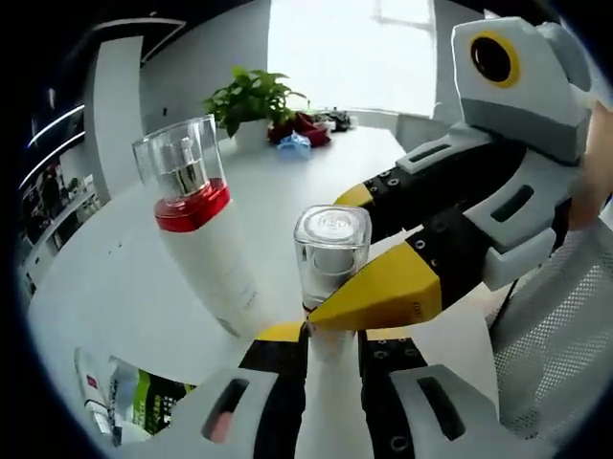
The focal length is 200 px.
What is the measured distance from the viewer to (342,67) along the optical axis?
56.45 inches

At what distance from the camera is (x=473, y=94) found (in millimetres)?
68

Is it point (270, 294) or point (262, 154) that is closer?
point (270, 294)

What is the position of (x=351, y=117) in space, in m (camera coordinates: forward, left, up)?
(1.302, -0.183, 0.869)

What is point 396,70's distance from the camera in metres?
1.37

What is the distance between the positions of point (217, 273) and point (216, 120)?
2.494ft

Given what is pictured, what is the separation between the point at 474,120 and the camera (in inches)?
3.20

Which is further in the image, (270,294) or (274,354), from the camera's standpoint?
(270,294)

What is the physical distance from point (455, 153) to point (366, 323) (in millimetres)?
92

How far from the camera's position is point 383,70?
1395 millimetres

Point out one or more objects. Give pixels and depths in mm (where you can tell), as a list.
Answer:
- taller white pump bottle (203, 234): 81 mm
- potted plant (250, 100): 528 mm
- small clear-capped bottle (331, 253)

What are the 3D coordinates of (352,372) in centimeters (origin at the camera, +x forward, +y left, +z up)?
(13.0, -2.0, -10.7)

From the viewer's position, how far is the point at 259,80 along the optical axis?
0.56 m

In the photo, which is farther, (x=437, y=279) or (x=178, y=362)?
(x=178, y=362)

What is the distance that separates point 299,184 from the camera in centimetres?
42.2

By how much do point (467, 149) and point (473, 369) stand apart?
0.18 meters

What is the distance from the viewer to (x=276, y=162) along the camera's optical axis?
0.57 meters

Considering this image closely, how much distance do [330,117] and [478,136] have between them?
1237 mm
